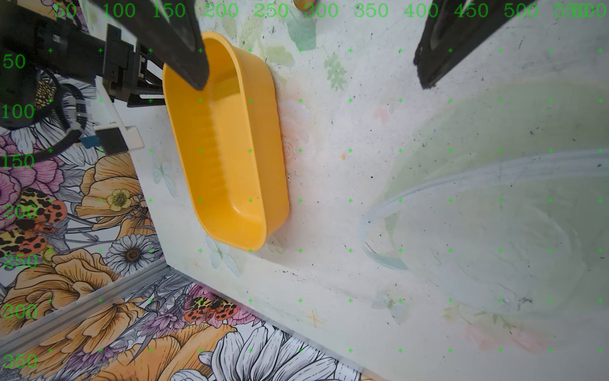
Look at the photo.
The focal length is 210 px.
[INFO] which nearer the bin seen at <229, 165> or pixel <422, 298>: pixel <422, 298>
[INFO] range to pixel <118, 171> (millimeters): 626
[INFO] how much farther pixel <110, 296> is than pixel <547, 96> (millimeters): 461
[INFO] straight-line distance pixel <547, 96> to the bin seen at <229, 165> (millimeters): 376
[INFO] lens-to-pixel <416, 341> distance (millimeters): 269
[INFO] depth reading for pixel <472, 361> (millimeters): 238
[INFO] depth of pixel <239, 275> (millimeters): 458
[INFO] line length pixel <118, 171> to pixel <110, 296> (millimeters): 336
